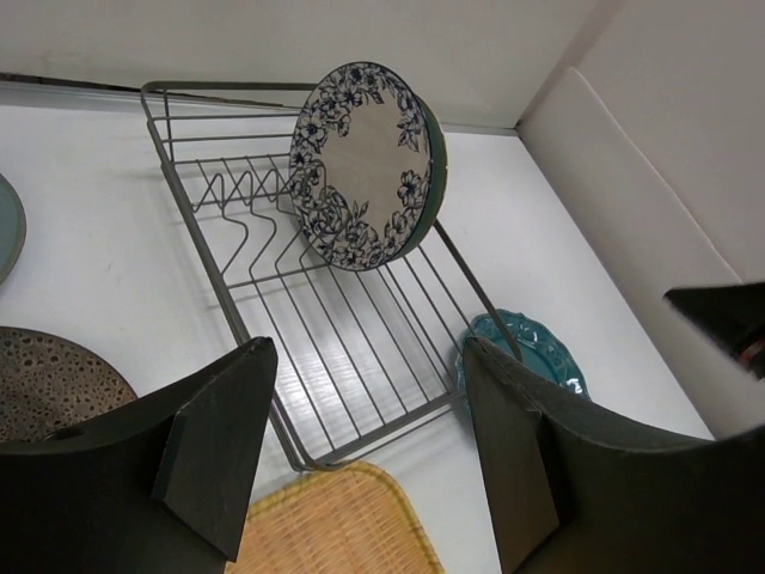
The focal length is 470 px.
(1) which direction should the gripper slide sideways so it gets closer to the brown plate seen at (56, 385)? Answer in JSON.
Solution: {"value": "left"}
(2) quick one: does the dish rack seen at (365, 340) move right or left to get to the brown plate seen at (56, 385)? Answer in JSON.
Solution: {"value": "left"}
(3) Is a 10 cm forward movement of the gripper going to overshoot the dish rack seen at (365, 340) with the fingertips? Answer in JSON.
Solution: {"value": false}
